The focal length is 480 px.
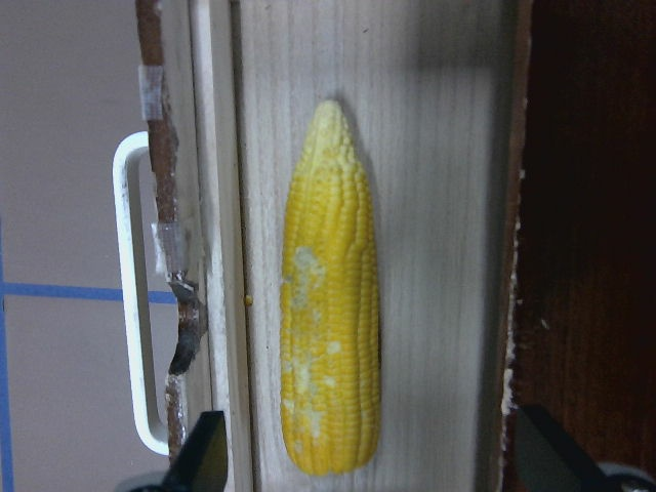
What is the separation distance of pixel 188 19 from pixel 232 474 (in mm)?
149

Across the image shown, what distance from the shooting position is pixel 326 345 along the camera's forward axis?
0.542ft

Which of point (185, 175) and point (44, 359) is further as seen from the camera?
point (44, 359)

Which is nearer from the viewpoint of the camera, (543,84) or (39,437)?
(543,84)

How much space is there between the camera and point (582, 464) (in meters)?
0.112

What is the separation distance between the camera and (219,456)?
0.453 ft

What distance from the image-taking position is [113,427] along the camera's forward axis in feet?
1.295

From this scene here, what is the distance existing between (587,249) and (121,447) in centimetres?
39.3

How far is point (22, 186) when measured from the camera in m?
0.368

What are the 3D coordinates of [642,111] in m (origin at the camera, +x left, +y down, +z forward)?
(-0.093, -0.041, 0.141)

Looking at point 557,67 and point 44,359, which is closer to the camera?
point 557,67

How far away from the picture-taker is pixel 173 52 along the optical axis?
0.126 m

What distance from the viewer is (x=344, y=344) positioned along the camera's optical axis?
0.165 meters

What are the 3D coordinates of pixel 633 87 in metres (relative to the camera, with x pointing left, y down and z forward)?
(-0.089, -0.047, 0.140)

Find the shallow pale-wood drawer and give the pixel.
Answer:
(441, 205)

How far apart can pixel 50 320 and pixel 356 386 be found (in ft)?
1.041

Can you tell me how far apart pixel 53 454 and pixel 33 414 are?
0.038 meters

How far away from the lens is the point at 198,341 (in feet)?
0.482
